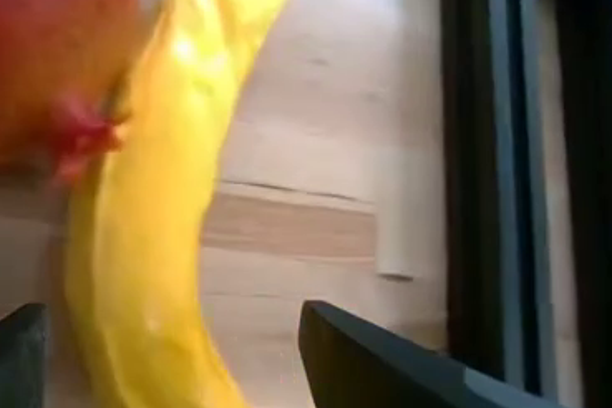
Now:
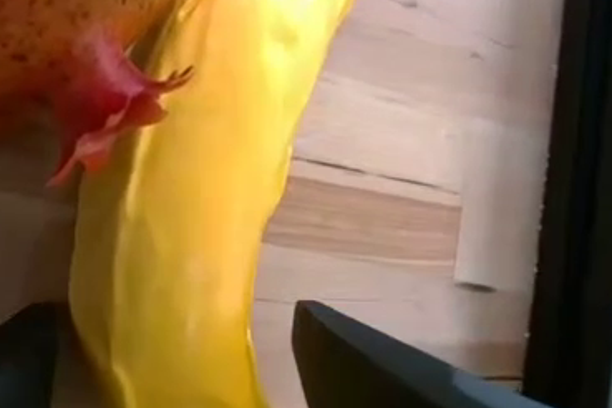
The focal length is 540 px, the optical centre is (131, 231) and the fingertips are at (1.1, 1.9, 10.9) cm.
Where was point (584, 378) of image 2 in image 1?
[490, 343]
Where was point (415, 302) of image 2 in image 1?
[348, 292]
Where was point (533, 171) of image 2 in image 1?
[434, 184]
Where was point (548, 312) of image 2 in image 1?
[456, 295]
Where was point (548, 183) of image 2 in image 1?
[447, 193]
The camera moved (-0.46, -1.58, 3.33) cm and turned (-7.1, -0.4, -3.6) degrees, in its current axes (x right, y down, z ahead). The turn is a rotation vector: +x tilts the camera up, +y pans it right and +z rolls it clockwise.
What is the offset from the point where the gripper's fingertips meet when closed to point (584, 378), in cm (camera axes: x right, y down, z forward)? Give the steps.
Match in image 1: (490, 343)
Lens distortion: small
Corrected for the turn = (490, 343) rotated by (7.1, 0.4, 3.6) degrees = (483, 297)
Disparity in x = 483 − 584 = -101 px
Pixels from centre = 483 − 131 = 352 px
Depth = (focal length × move right − pixels from centre × move ahead) ÷ disparity = (540 × (-0.46) − 352 × 3.33) ÷ (-101) = (-248.4 − 1172.16) ÷ (-101) = -1420.56 ÷ (-101) = 14.1 cm
Right of the camera ≈ 12.0 cm
Down from the camera ≈ 3.9 cm
From the fingertips = (right, down, depth) − fingertips = (12.0, 3.9, 14.1) − (1.1, 1.9, 10.9) = (10.9, 2.0, 3.2) cm
Between the fingers? no
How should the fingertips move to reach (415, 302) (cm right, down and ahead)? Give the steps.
Match in image 1: (348, 292)
Lens distortion: small
Corrected for the turn = (348, 292) rotated by (7.1, 0.4, 3.6) degrees = (349, 238)
Disparity in x = 349 − 415 = -66 px
Pixels from centre = 349 − 131 = 218 px
Depth = (focal length × move right − pixels from centre × move ahead) ÷ disparity = (540 × (-0.46) − 218 × 3.33) ÷ (-66) = (-248.4 − 725.94) ÷ (-66) = -974.34 ÷ (-66) = 14.8 cm
Right of the camera = (x − centre x) × depth ÷ focal length = (415 − 131) × 14.8 ÷ 540 = 7.8 cm
Down from the camera = (y − centre y) × depth ÷ focal length = (302 − 231) × 14.8 ÷ 540 = 1.9 cm
From the fingertips = (right, down, depth) − fingertips = (7.8, 1.9, 14.8) − (1.1, 1.9, 10.9) = (6.7, 0.0, 3.9) cm
Between the fingers? no
